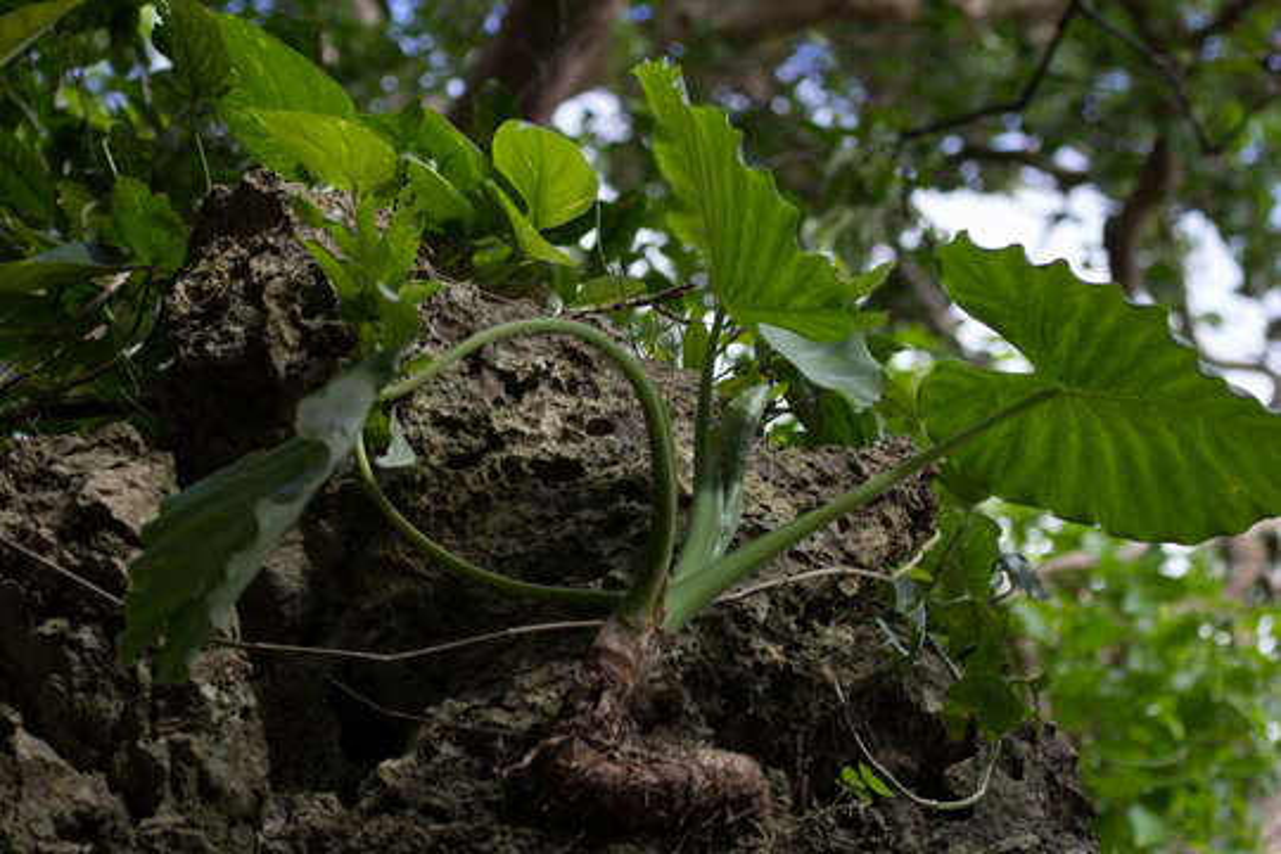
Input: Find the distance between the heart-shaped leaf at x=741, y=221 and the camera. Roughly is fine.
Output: Approximately 43 inches.
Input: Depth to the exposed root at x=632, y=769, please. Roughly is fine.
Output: Approximately 39 inches.
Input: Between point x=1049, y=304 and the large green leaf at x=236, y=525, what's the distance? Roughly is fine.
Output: Approximately 25 inches.
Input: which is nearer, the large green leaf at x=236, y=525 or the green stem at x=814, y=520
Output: The large green leaf.
